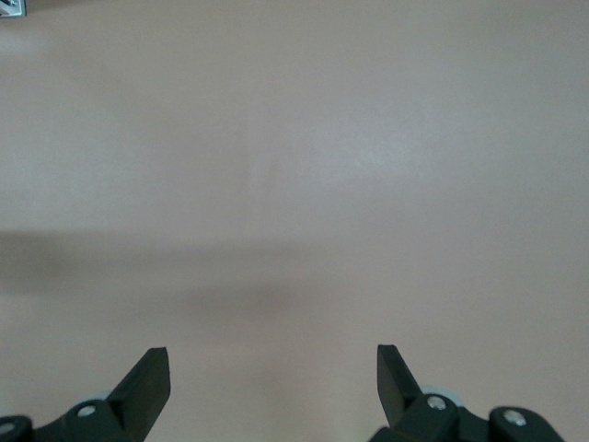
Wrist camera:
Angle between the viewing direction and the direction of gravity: 7°
